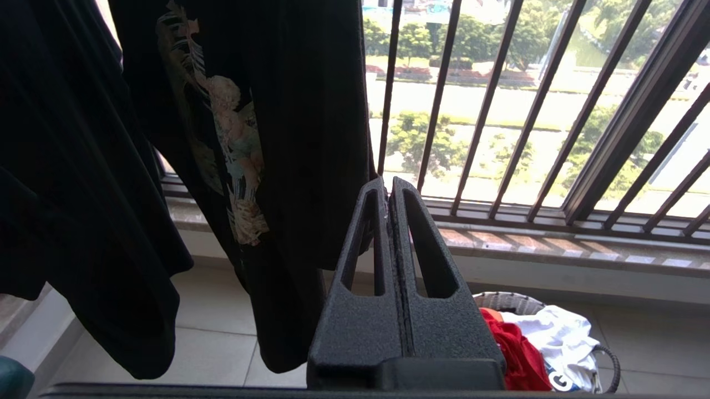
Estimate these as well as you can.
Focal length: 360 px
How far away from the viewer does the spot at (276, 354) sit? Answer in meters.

~0.624 m

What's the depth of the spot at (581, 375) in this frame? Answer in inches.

~31.7 in

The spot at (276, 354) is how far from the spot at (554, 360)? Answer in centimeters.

~65.2 cm

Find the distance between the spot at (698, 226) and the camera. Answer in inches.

~44.1 in

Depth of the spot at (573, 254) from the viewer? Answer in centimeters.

~115.5 cm

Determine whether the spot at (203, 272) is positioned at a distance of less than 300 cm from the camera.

yes

